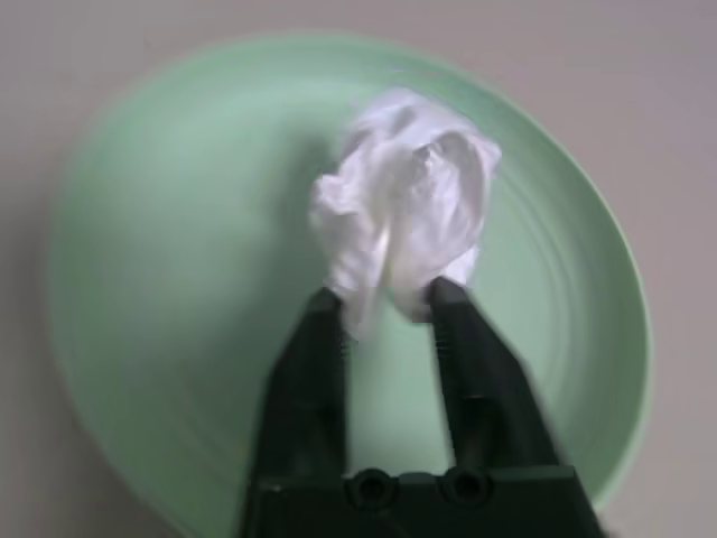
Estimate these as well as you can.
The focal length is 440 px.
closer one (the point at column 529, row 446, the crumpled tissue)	the point at column 529, row 446
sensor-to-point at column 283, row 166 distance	17.3 cm
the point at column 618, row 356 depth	15.8 cm
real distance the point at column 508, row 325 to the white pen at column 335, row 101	not in the image
